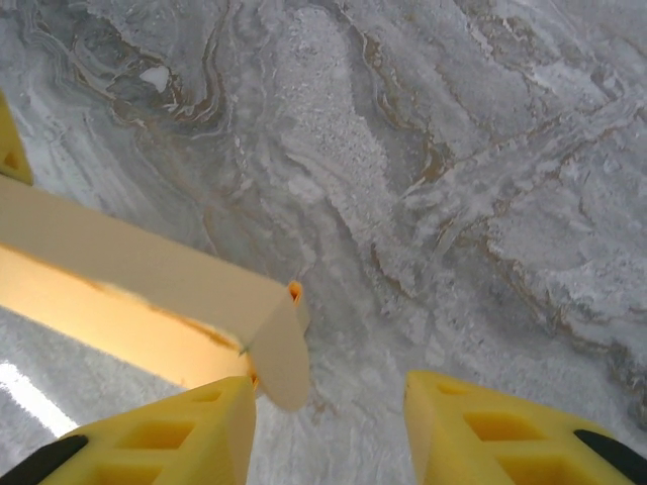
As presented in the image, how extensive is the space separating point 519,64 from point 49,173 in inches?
13.02

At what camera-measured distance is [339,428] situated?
0.688 ft

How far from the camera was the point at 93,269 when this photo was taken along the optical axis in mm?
117

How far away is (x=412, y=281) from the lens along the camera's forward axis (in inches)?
9.25

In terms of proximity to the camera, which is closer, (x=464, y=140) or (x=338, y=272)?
(x=338, y=272)

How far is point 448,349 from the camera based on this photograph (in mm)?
224

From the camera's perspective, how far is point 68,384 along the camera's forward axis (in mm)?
212

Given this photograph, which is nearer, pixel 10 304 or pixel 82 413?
pixel 10 304

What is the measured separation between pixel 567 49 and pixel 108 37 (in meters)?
0.337

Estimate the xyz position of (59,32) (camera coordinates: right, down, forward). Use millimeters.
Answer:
(-191, -151, 280)

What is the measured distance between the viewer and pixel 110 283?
0.114 m

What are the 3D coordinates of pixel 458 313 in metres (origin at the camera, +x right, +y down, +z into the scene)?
(0.078, 0.041, 0.230)

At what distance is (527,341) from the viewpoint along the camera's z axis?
8.92 inches

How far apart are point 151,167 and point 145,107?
4.6cm

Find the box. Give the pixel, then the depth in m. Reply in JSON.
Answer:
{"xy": [121, 288], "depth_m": 0.113}

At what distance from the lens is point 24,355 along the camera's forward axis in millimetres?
215

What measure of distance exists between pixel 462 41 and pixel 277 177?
0.572 feet

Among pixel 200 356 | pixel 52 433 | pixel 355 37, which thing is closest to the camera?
pixel 200 356
